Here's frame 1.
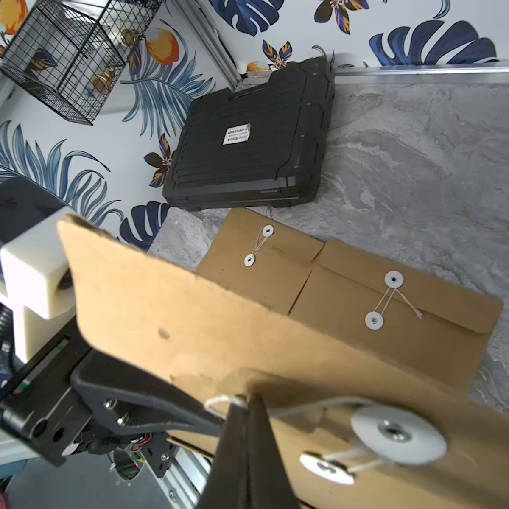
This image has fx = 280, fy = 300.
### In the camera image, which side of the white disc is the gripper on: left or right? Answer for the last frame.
Left.

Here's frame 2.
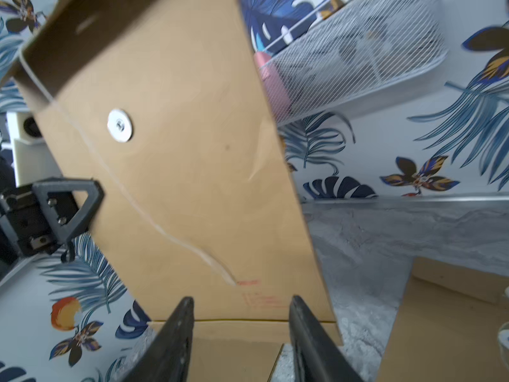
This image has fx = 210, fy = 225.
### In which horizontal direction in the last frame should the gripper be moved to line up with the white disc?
Left.

